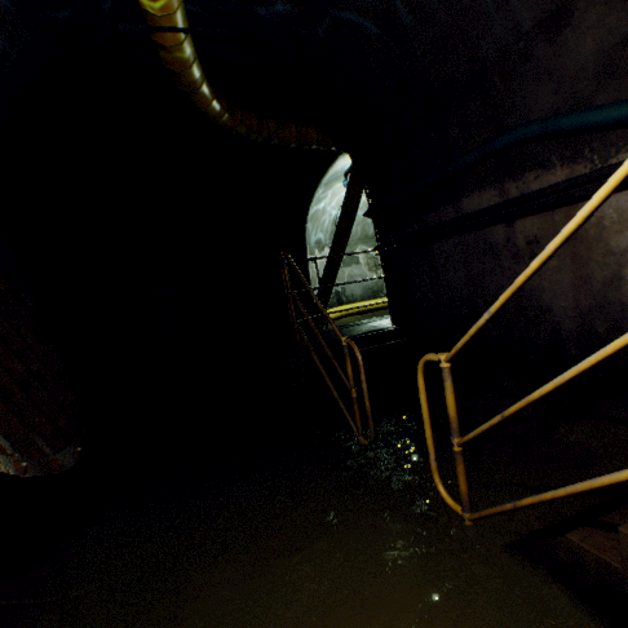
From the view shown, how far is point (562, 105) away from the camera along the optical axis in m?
2.82

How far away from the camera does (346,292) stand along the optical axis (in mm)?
15806

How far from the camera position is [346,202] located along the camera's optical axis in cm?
1020

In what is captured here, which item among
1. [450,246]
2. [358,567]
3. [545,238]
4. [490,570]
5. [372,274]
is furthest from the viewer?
[372,274]

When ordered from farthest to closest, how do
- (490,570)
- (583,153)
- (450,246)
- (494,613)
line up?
(450,246)
(583,153)
(490,570)
(494,613)

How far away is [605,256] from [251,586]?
10.4 feet

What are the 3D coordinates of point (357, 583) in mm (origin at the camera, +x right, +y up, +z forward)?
(261, -1565, 2335)

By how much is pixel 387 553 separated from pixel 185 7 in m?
5.28

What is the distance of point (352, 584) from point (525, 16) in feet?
12.8

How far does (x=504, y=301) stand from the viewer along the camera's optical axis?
1.78 m

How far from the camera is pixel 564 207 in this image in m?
2.97

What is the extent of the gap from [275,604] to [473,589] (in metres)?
1.10

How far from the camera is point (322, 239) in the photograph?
14.9 metres

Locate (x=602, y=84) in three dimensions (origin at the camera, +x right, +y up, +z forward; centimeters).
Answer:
(182, 144, 254)

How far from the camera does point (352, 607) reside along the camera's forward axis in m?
2.16

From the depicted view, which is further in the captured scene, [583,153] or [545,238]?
[545,238]

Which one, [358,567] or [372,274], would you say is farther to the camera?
[372,274]

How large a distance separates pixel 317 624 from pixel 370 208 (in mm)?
4671

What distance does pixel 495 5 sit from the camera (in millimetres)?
3015

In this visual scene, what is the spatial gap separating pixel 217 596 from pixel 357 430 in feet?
5.96

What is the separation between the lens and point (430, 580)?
224cm

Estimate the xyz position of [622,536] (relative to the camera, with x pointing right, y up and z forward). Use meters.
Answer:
(1.15, -0.83, 1.44)

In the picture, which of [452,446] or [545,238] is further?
[545,238]
